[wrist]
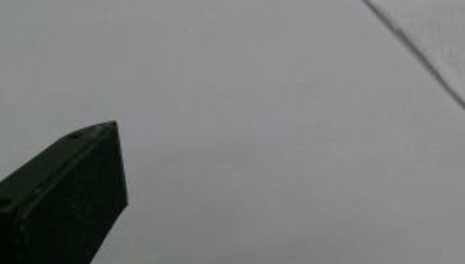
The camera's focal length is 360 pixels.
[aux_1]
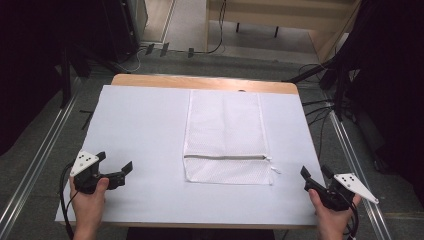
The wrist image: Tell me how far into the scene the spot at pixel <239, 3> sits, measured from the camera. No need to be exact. 305 mm
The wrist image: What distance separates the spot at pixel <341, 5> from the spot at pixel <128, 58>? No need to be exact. 195 mm
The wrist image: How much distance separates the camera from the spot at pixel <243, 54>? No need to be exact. 258 mm
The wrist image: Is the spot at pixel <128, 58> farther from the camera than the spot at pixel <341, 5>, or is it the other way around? the spot at pixel <341, 5>
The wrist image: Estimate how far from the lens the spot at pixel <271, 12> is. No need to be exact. 300 mm
